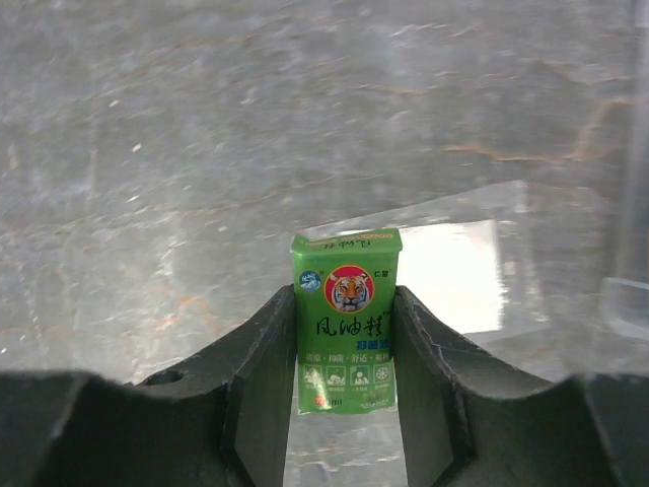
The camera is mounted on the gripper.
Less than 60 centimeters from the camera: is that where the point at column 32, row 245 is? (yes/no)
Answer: yes
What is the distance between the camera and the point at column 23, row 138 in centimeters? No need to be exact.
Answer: I'd say 24 centimeters.
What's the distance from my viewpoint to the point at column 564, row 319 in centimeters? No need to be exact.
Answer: Depth: 25 centimeters.
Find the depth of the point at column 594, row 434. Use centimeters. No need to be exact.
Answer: Looks like 3 centimeters.
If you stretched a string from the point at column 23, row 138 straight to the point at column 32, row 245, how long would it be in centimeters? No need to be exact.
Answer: It's about 6 centimeters.
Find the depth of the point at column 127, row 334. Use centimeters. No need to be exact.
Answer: 25 centimeters, roughly.
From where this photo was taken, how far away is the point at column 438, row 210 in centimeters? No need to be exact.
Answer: I'd estimate 24 centimeters.
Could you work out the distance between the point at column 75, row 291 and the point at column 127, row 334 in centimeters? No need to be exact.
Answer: I get 4 centimeters.
